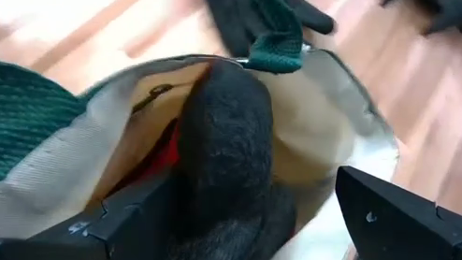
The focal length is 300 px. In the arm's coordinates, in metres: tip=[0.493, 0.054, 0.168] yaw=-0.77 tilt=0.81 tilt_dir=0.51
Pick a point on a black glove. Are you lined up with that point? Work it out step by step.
Black glove: pixel (223, 163)
Going straight down, the gripper lands at: (258, 184)
Error right in the image ~ -0.014 m
Error up in the image ~ 0.004 m
Image right, in the arm's axes = (cos(yaw), sin(yaw)) = (cos(-0.77), sin(-0.77)) = (0.718, -0.696)
Image up, in the arm's axes = (-sin(yaw), cos(yaw)) = (0.696, 0.718)
Move = error right * image right + error up * image up = -0.014 * (0.718, -0.696) + 0.004 * (0.696, 0.718) = (-0.007, 0.013) m
Goal = tip + move = (0.493, 0.054) + (-0.007, 0.013) = (0.486, 0.067) m
Distance to move = sqrt((-0.007)**2 + 0.013**2) = 0.015 m
Lined up (within 0.02 m)? 0.015 < 0.02, so yes
